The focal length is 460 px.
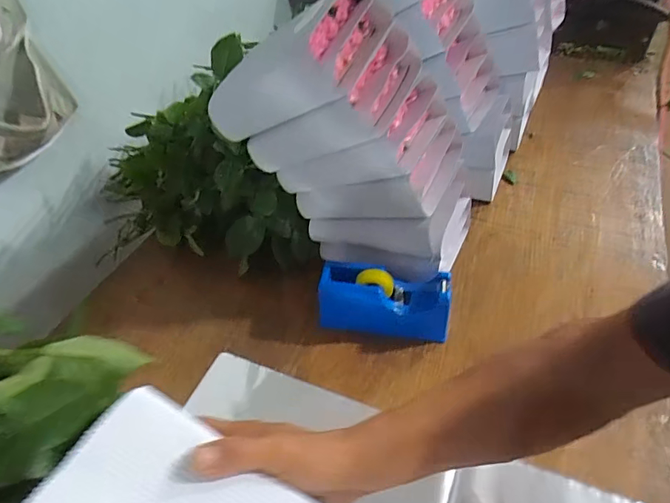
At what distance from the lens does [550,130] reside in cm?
103.8

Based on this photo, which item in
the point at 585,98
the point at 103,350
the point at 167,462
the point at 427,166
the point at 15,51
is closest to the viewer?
the point at 167,462

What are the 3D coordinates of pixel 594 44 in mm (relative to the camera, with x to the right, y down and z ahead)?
(706, -562, 1244)

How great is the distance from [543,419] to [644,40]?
1.17m

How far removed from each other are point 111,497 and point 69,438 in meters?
0.05

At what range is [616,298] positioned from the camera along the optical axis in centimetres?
70.2

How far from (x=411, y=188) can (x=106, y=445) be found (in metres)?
0.47

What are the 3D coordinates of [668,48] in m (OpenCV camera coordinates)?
(1.554, -0.945, 2.130)

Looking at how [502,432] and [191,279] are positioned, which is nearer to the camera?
[502,432]

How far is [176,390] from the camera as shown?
67.1 centimetres

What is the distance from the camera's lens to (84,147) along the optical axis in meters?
1.19

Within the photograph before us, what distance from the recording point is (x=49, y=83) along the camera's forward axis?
104.1 cm

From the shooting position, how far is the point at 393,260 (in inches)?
28.95

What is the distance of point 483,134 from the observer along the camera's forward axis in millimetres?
823

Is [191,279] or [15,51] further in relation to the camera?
[15,51]

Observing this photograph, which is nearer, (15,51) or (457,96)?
(457,96)

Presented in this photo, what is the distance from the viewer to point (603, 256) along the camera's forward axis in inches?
30.79

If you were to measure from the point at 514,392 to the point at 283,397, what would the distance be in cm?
36.0

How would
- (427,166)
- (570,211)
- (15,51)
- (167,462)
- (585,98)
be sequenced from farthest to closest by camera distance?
(585,98) → (15,51) → (570,211) → (427,166) → (167,462)

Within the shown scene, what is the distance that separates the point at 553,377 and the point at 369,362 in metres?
0.35

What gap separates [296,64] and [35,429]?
17.08 inches

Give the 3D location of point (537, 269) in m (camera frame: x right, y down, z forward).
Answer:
(0.345, 0.031, 0.777)

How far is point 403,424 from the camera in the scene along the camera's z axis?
0.35 metres
